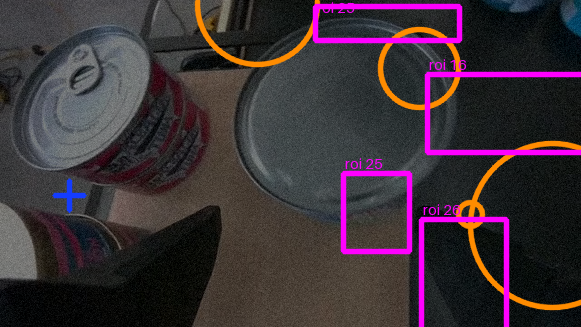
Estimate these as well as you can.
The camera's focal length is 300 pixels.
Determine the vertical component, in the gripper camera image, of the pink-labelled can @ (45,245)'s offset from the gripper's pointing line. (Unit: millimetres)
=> 10 millimeters down
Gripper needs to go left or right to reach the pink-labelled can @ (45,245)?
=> left
